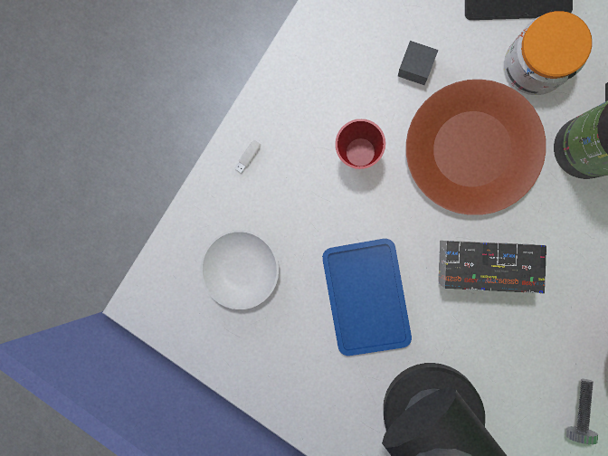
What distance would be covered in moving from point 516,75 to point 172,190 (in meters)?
1.05

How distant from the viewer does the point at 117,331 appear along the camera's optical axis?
896 mm

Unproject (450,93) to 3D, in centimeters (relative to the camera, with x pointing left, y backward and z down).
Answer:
(-20.4, -83.2, -18.7)

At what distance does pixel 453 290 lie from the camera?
33.45 inches

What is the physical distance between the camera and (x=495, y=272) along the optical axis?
2.539 feet

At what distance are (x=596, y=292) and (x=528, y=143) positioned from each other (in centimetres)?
22.7

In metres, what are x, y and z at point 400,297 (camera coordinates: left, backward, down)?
(-0.137, -0.845, 0.098)

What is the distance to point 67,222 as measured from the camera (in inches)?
64.92

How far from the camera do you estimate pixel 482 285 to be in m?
0.78

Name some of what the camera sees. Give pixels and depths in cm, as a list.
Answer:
- block (417, 62): 81.5 cm
- box (492, 266): 77.4 cm
- plate (476, 147): 84.3 cm
- bolt (584, 417): 80.8 cm

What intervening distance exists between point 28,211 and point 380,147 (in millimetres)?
1239

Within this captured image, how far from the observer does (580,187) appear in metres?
0.83

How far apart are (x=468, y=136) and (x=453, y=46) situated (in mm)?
130

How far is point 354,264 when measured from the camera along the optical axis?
860 millimetres

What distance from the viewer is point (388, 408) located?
823mm
